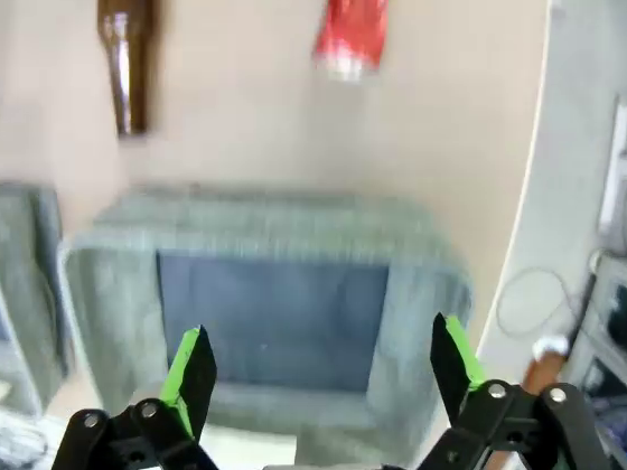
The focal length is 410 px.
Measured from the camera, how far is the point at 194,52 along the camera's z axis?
30.5 centimetres

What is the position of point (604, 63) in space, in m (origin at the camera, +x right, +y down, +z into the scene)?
(1.004, -0.595, 1.070)

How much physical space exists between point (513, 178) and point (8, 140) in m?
0.487

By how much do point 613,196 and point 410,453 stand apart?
1362 mm

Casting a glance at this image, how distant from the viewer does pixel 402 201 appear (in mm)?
344

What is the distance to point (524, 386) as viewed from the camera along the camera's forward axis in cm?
141.1

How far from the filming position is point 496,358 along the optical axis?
138.9 cm

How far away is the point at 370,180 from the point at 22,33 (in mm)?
364

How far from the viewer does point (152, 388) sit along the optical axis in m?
0.379

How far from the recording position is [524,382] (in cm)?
141.2

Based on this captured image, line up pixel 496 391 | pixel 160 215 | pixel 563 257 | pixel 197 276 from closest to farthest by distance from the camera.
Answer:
pixel 496 391 → pixel 160 215 → pixel 197 276 → pixel 563 257

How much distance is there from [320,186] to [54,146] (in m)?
0.254

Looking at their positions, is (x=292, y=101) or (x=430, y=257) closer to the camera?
(x=430, y=257)

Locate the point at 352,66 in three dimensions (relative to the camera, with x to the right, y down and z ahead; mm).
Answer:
(28, -122, 278)

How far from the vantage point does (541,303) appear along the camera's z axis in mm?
1325

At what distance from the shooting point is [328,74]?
31.3cm

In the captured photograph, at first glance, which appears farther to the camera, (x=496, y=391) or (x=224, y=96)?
(x=224, y=96)
